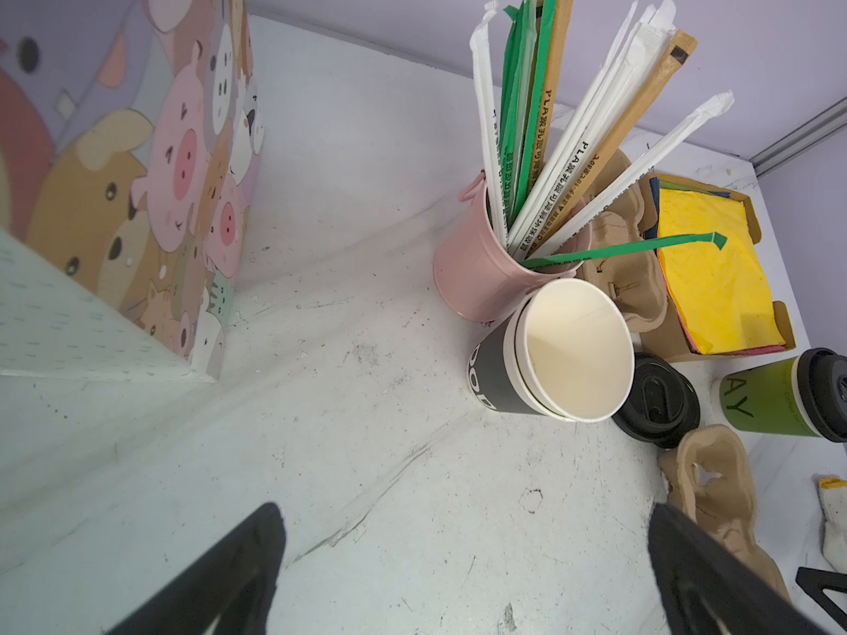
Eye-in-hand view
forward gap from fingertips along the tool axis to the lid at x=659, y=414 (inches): 9.1
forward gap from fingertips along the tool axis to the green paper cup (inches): 8.8
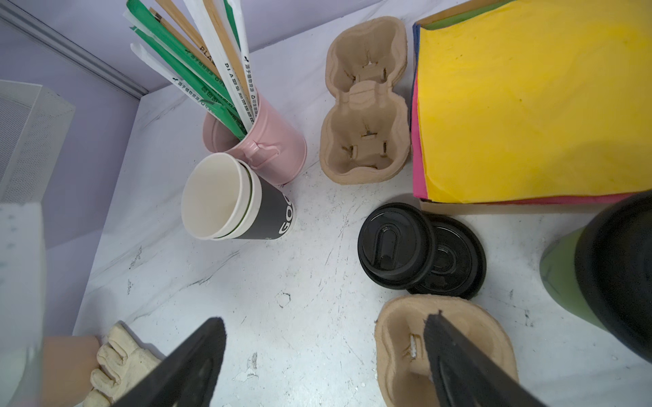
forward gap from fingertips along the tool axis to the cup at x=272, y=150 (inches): 8.8
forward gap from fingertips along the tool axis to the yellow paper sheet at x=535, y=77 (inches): 6.9
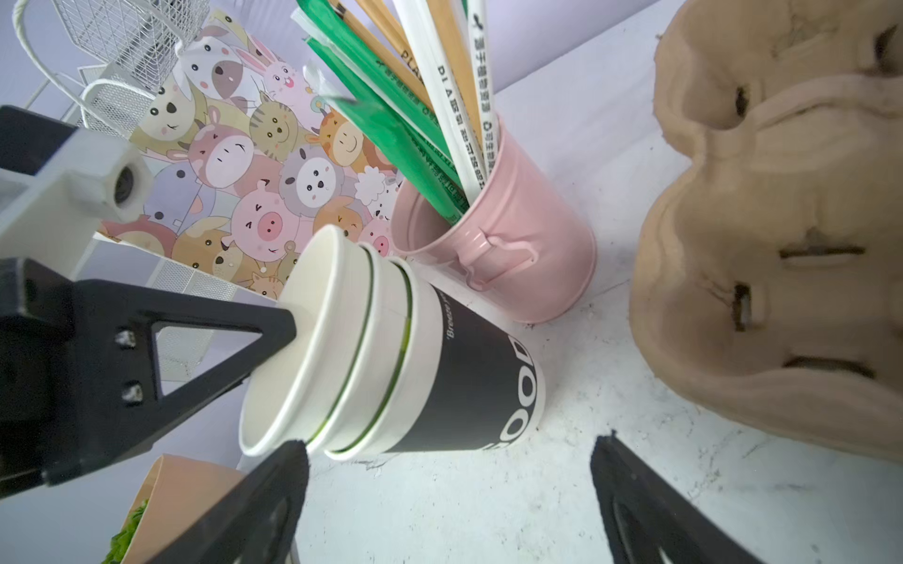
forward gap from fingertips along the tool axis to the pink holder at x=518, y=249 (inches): 4.0
